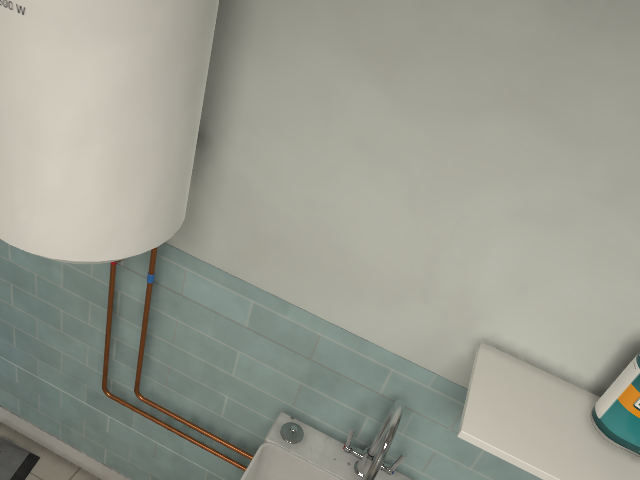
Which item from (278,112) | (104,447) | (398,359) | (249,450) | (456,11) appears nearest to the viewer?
(456,11)

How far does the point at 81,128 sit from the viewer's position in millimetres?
935

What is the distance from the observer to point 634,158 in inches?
40.56

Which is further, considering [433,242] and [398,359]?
[398,359]

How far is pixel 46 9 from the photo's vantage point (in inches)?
32.35

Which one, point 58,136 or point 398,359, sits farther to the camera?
point 398,359

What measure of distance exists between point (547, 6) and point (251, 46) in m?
0.565

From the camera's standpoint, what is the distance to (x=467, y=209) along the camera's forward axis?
1.191 metres

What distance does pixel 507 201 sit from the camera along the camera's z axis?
1152mm

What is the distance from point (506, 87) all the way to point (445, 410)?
81.9 centimetres

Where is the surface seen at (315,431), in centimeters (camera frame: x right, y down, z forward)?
(-1.3, 54.9, 167.1)

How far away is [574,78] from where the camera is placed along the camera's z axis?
1.004m

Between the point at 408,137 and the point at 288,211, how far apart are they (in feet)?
1.129

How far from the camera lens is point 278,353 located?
5.215 feet

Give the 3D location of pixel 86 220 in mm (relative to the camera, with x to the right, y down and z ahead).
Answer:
(-419, -35, 1045)

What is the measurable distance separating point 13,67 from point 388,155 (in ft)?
2.255

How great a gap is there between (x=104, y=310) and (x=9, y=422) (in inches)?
37.33

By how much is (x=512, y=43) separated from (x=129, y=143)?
0.681m

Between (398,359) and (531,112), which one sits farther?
(398,359)

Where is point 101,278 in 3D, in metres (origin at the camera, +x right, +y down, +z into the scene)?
(-0.641, 0.113, 1.709)

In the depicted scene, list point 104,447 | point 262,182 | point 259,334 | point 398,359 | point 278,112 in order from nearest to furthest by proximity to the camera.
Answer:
point 278,112 < point 262,182 < point 398,359 < point 259,334 < point 104,447

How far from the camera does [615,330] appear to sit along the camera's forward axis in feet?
3.936

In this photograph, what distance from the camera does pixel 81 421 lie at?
7.002 feet
